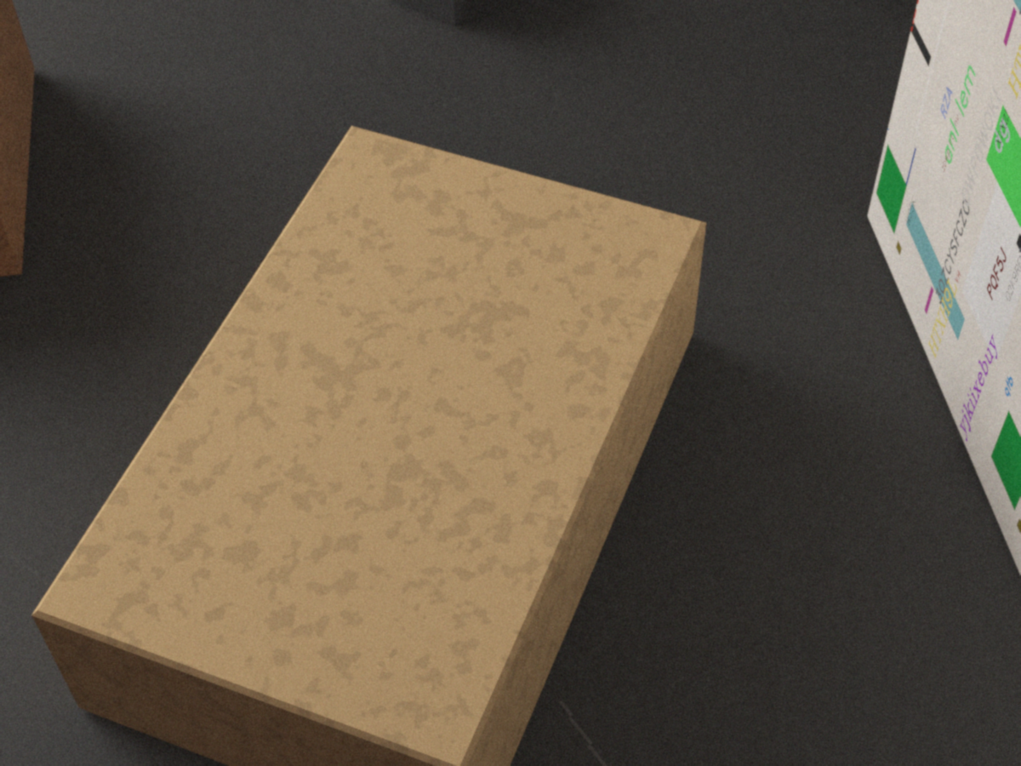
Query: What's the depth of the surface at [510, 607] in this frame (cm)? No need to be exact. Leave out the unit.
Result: 24
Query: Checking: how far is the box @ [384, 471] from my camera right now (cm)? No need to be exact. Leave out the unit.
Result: 26
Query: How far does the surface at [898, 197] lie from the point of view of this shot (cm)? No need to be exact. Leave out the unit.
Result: 31
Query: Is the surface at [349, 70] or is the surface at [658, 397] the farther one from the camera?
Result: surface at [349, 70]
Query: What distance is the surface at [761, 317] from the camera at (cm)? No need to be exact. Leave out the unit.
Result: 32
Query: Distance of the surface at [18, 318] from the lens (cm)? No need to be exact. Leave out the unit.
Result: 32
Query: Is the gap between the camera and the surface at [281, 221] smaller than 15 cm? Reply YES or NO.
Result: NO
